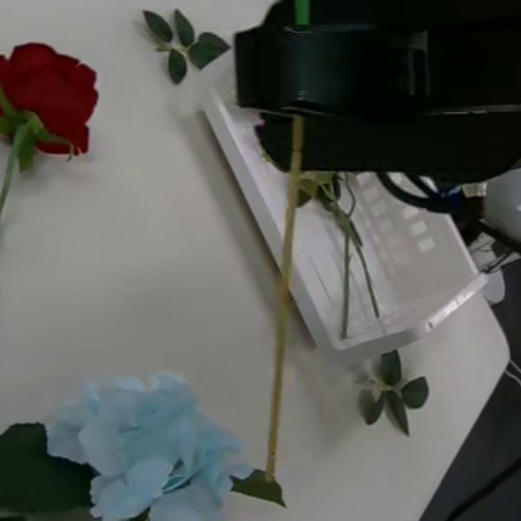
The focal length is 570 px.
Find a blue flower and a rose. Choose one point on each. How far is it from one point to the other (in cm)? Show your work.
Blue flower: at (160, 449), depth: about 33.8 cm
Rose: at (65, 96), depth: about 43.9 cm
Gap in the image plane: about 26.0 cm
Depth gap = 43.9 - 33.8 = 10.1 cm
Straight-line distance = sqrt(gap in the image plane^2 + depth gap^2) = sqrt(26.0^2 + 10.1^2) = 27.9 cm
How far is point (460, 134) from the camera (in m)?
0.171
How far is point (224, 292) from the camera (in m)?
0.568
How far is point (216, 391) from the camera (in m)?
0.509
